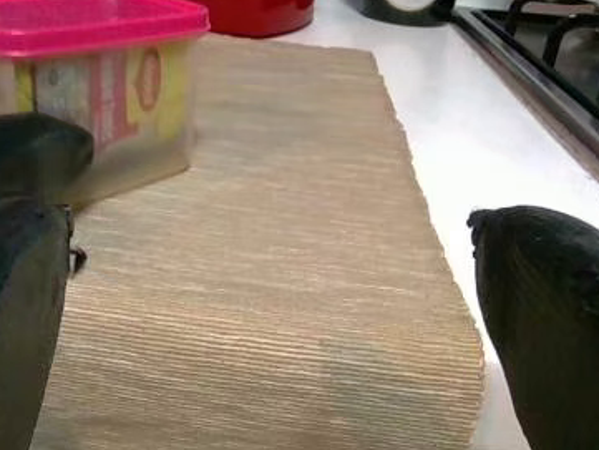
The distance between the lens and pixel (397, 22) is 60 cm.
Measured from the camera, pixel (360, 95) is 39 cm away.
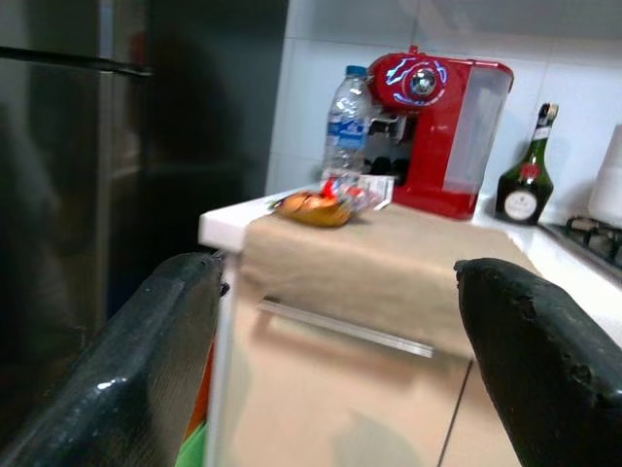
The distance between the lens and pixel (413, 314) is 41 cm.
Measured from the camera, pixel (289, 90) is 97 cm away.
